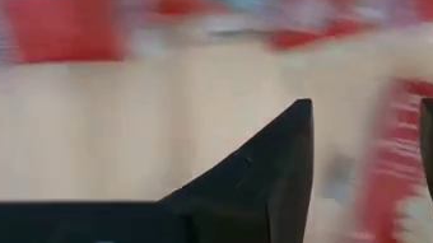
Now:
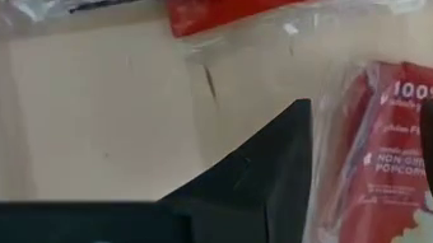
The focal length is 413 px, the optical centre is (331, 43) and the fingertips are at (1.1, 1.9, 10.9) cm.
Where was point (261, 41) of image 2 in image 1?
[327, 60]
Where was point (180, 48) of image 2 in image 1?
[276, 62]
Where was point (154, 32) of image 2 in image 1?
[262, 51]
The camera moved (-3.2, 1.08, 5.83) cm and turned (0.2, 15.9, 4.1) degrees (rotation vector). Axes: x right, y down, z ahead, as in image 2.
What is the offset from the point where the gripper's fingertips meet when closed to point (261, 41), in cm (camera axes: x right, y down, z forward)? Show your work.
Match in image 1: (327, 60)
Lens distortion: small
With the camera's turn undone = (327, 60) rotated by (-0.2, -15.9, -4.1) degrees = (210, 67)
Shift in x = 210 - 261 = -51 px
Pixels from centre = 210 - 331 = -121 px
Depth = (focal length × move right - pixels from centre × move ahead) / shift = (413 × (-3.2) - (-121) × 5.83) / (-51) = (-1321.6 - (-705.43)) / (-51) = -616.17 / (-51) = 12.1 cm
Right of the camera = (x - centre x) × depth / focal length = (261 - 331) × 12.1 / 413 = -2.1 cm
Down from the camera = (y - centre y) × depth / focal length = (41 - 43) × 12.1 / 413 = -0.1 cm
Offset = (right, down, depth) - fingertips = (-2.1, -0.1, 12.1) - (1.1, 1.9, 10.9) = (-3.2, -2.0, 1.2) cm
Would the fingertips close on that exact spot? no
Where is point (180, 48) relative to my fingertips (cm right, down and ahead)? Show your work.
Match in image 1: (276, 62)
Lens distortion: small
With the camera's turn undone = (276, 62) rotated by (-0.2, -15.9, -4.1) degrees = (153, 74)
Shift in x = 153 - 180 = -27 px
Pixels from centre = 153 - 331 = -178 px
Depth = (focal length × move right - pixels from centre × move ahead) / shift = (413 × (-3.2) - (-178) × 5.83) / (-27) = (-1321.6 - (-1037.74)) / (-27) = -283.86 / (-27) = 10.5 cm
Right of the camera = (x - centre x) × depth / focal length = (180 - 331) × 10.5 / 413 = -3.8 cm
Down from the camera = (y - centre y) × depth / focal length = (48 - 43) × 10.5 / 413 = 0.1 cm
Offset = (right, down, depth) - fingertips = (-3.8, 0.1, 10.5) - (1.1, 1.9, 10.9) = (-4.9, -1.8, -0.4) cm
Would the fingertips close on that exact spot? maybe
